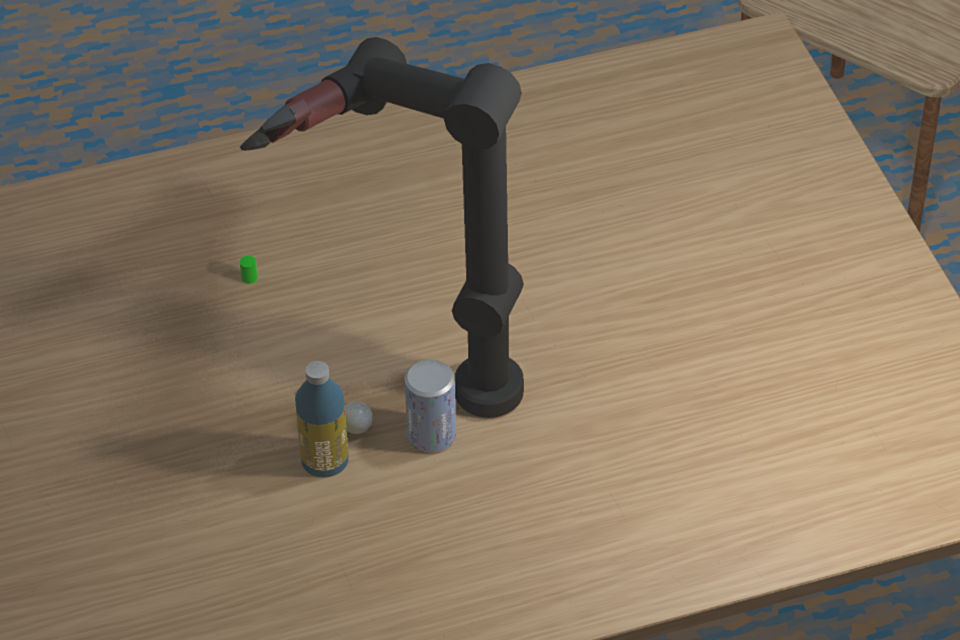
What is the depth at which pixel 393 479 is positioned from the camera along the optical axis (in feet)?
11.246

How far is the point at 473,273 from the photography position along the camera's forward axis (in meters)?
3.323

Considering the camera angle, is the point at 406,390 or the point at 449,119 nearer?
the point at 449,119

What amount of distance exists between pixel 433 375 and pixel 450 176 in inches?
20.34

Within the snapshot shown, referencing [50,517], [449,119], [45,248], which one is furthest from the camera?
[45,248]

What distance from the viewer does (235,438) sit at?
347.9 centimetres

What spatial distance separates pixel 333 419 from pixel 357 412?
0.103 metres

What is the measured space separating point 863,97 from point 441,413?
1.980 meters

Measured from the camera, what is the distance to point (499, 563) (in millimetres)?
3331

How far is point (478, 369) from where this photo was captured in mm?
3456

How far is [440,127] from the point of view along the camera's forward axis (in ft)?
12.768

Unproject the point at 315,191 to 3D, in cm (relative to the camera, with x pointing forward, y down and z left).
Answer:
(380.1, -19.0, 24.3)

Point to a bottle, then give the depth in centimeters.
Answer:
(321, 423), 335.0 centimeters

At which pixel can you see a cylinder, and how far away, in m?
[248,269], 3.653 m

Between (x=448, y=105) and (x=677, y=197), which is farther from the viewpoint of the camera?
(x=677, y=197)

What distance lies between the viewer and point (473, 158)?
3.170m

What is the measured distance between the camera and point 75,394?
353.6 centimetres

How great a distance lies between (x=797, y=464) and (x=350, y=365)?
0.631 meters

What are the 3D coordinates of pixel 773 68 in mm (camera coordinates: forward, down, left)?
(3973, -389, -454)
